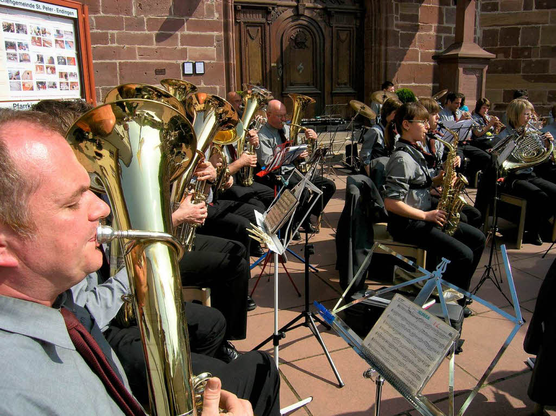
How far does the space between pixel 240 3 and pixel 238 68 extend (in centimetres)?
119

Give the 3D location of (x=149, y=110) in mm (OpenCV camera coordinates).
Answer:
(-443, -335, 1428)

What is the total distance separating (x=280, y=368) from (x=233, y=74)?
623 centimetres

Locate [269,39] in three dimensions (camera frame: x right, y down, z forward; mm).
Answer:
(-173, -3455, 8539)

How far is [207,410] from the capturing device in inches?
42.7

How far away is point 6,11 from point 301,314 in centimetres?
261

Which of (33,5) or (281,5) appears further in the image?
(281,5)

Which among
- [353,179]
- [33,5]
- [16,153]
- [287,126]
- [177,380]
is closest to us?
[16,153]

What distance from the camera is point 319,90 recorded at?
30.2 ft

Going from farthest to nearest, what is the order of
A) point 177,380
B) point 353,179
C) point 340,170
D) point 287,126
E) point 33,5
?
1. point 340,170
2. point 287,126
3. point 353,179
4. point 33,5
5. point 177,380

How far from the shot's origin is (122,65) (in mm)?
6992

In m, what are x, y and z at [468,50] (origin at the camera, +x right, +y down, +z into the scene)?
(3.96, -3.27, 8.64)

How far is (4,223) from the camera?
34.4 inches

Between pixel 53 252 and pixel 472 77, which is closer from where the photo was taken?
pixel 53 252

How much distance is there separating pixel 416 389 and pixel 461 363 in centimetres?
148

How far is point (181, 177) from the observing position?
2268 mm

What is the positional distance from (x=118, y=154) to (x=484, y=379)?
4.73 feet

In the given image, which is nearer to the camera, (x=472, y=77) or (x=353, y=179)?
(x=353, y=179)

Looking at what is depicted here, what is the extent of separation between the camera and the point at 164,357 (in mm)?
1088

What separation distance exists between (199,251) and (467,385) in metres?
1.81

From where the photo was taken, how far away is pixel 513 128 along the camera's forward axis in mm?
5496

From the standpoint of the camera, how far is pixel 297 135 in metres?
5.64

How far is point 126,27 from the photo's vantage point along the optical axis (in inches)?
270
